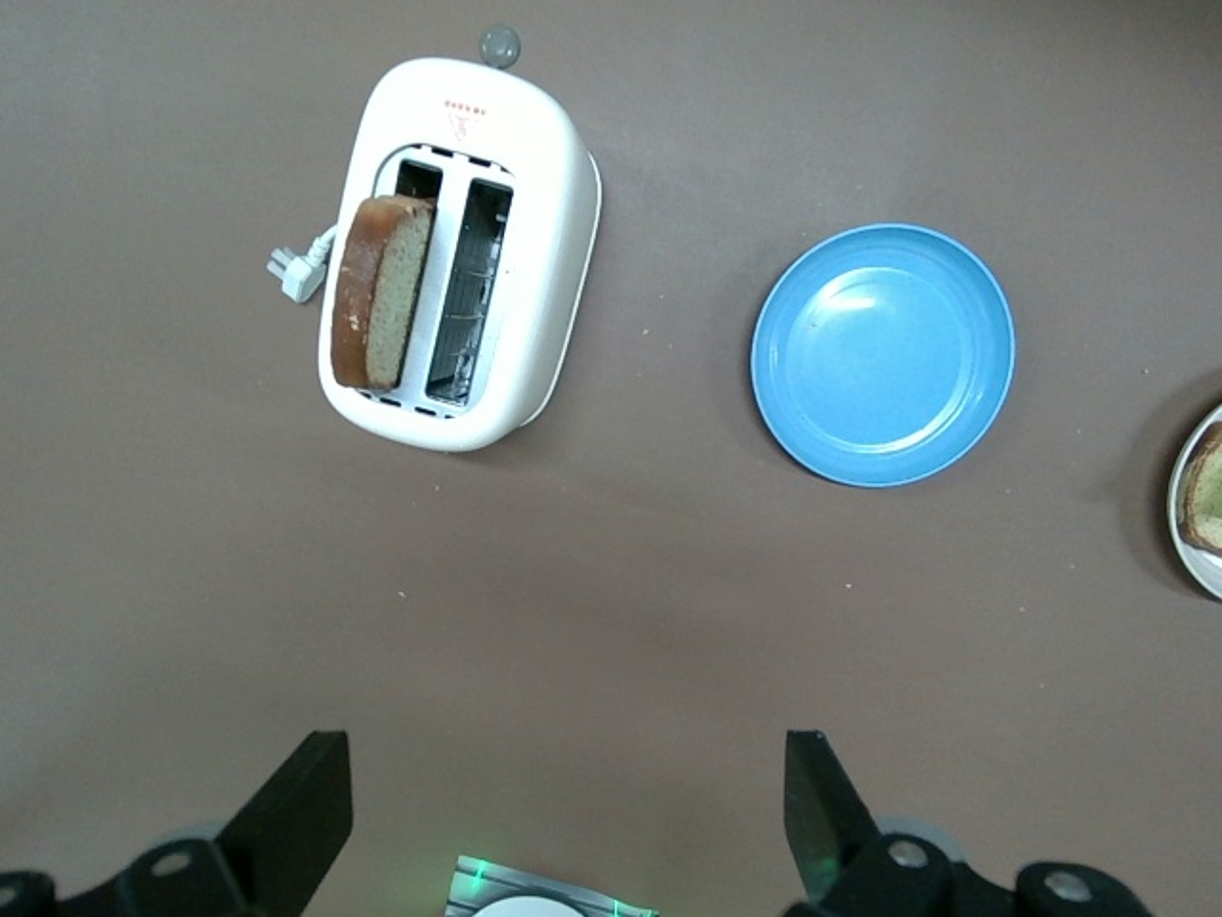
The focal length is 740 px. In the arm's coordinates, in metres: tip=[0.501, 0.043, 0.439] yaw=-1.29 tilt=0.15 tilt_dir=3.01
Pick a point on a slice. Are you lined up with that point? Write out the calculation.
Slice: pixel (392, 228)
Going straight down, the gripper lands at: (636, 422)
Error right in the picture ≈ -0.112 m
Error up in the picture ≈ 0.134 m
Picture right, in the arm's axes = (cos(yaw), sin(yaw)) = (cos(-1.29), sin(-1.29)) = (0.277, -0.961)
Picture up, in the arm's axes = (-sin(yaw), cos(yaw)) = (0.961, 0.277)
Move = error right × picture right + error up × picture up = -0.112 × (0.277, -0.961) + 0.134 × (0.961, 0.277) = (0.098, 0.145) m
New position = tip + move = (0.501, 0.043) + (0.098, 0.145) = (0.599, 0.188) m
Distance to move = √(0.098² + 0.145²) = 0.175 m
Lined up (within 0.02 m)? 0.175 ≥ 0.02, so no
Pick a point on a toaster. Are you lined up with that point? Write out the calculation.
Toaster: pixel (464, 134)
Going straight down, the gripper lands at: (636, 422)
Error right in the picture ≈ -0.087 m
Error up in the picture ≈ 0.189 m
Picture right, in the arm's axes = (cos(yaw), sin(yaw)) = (cos(-1.29), sin(-1.29)) = (0.277, -0.961)
Picture up, in the arm's axes = (-sin(yaw), cos(yaw)) = (0.961, 0.277)
Move = error right × picture right + error up × picture up = -0.087 × (0.277, -0.961) + 0.189 × (0.961, 0.277) = (0.158, 0.136) m
New position = tip + move = (0.501, 0.043) + (0.158, 0.136) = (0.659, 0.179) m
Distance to move = √(0.158² + 0.136²) = 0.208 m
Lined up (within 0.02 m)? 0.208 ≥ 0.02, so no
